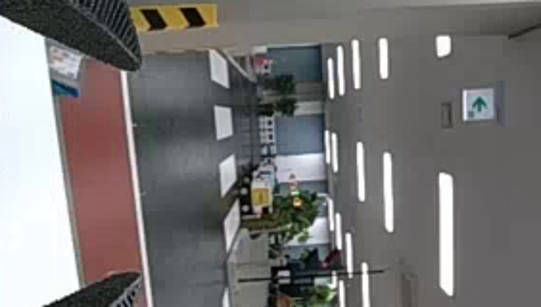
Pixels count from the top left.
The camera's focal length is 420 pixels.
Pixel (229,129) or pixel (0,213), farther from camera?
[a] pixel (0,213)
[b] pixel (229,129)
b
quick q: pixel (217,248) farther from cam than pixel (204,277)?
[a] Yes
[b] No
a
Please report the distance between the lens and pixel (265,22).
[a] 12.2 feet
[b] 6.8 feet
b
checking depth order, pixel (108,89) or pixel (181,167) nearer the camera?
[a] pixel (181,167)
[b] pixel (108,89)
b
